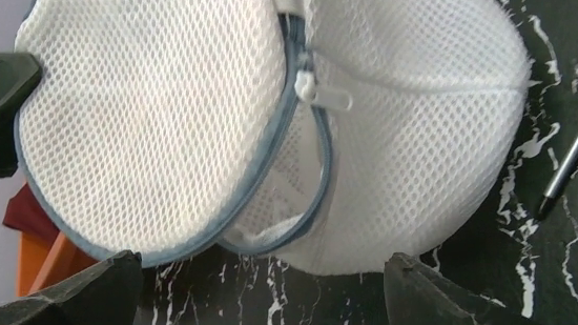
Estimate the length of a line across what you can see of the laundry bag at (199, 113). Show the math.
True span ≈ 23.5 cm
Edges: (20, 113), (521, 113)
Span in the image = 521 - 20 = 501 px
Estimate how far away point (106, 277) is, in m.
0.120
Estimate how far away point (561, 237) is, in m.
0.202
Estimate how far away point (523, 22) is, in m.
0.236
